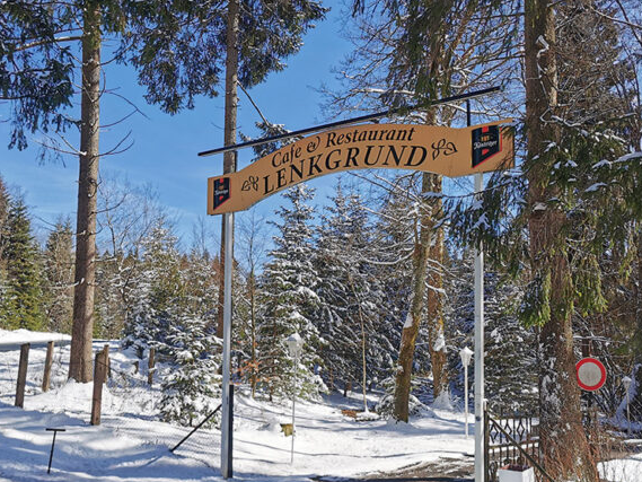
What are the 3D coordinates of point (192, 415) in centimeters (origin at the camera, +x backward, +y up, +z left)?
(-1341, -402, 295)

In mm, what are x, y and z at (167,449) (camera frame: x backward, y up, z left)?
(-10387, -3721, 2729)

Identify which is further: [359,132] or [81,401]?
[81,401]

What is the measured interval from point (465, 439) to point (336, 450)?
3.96 m

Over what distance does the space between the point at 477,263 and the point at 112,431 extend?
7.29 meters

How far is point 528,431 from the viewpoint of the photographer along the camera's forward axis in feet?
25.3

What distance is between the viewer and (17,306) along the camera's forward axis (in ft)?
131

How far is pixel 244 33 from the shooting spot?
17140 mm

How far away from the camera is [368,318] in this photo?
2948cm

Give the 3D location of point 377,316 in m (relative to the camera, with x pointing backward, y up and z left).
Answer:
(-30.40, -3.97, -2.97)

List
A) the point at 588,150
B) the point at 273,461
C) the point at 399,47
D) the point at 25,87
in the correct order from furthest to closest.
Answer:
the point at 273,461 > the point at 25,87 > the point at 399,47 > the point at 588,150

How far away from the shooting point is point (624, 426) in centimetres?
1982

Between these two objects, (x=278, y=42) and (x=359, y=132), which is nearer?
(x=359, y=132)

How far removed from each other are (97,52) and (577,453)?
547 inches

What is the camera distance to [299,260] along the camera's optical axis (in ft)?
91.7

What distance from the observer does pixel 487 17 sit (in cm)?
730

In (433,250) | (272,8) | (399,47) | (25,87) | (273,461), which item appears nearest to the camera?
(399,47)

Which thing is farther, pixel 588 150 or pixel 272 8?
pixel 272 8

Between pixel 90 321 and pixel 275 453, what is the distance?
5.50m

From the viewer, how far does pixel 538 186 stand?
7140 millimetres

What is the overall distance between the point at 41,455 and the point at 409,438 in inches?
376

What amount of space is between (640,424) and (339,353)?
17.4m

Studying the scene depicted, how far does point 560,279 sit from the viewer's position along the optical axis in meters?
7.15
